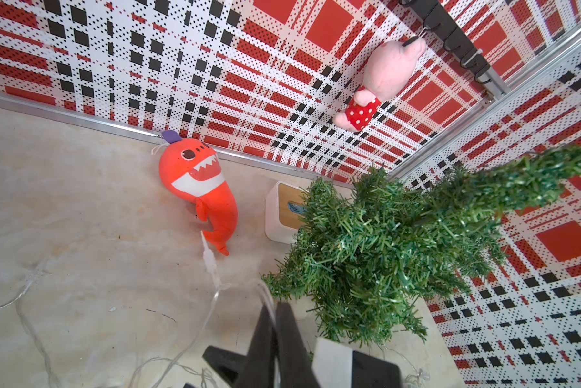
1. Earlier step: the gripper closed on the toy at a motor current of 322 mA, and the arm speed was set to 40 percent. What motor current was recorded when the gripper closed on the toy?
322 mA
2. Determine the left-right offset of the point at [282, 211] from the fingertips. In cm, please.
Around 2.0 cm right.
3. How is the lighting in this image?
The scene is evenly and fairly brightly lit, with no harsh shadows.
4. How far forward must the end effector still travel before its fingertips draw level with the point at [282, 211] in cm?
About 35.5 cm.
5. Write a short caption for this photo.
Two soft toys and a green artificial tree stand out against a red, black and white plaid backdrop.
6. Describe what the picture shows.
A robot gripper reaches in from the bottom edge over a pale marbled surface with a red shark-like toy, a small white container, thin wires and an artificial tree, while a pink toy hangs by the plaid panel behind.
